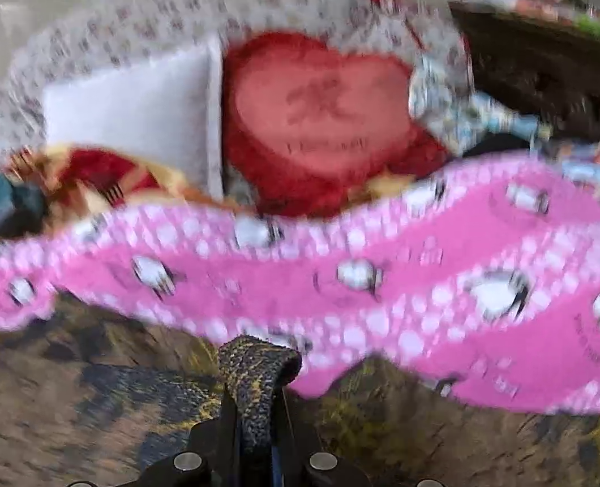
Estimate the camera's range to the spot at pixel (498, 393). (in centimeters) The camera is 18.9 centimeters from the spot at pixel (498, 393).
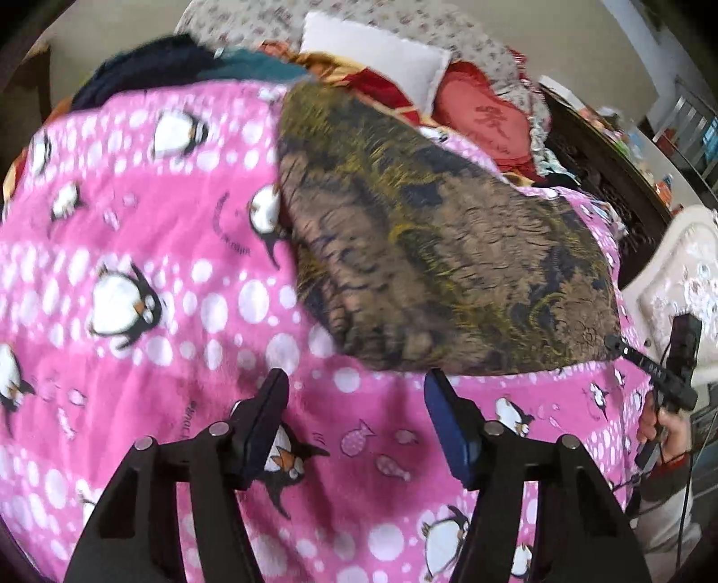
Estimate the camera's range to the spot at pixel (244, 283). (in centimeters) The camera is 14.8 centimeters from the spot at pixel (244, 283).
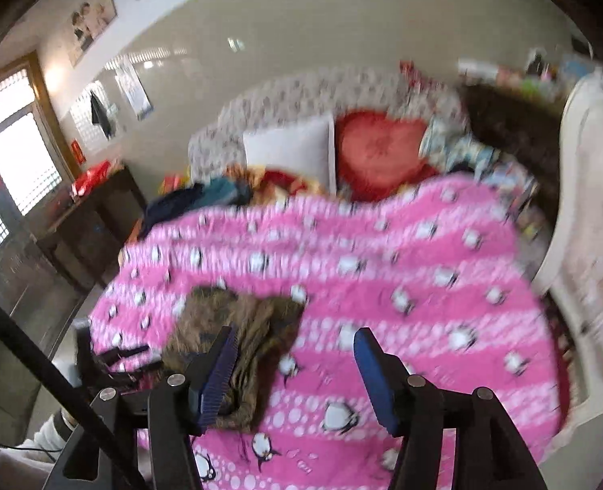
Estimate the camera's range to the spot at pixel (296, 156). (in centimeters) The camera is 91.7 centimeters from the spot at pixel (296, 156).
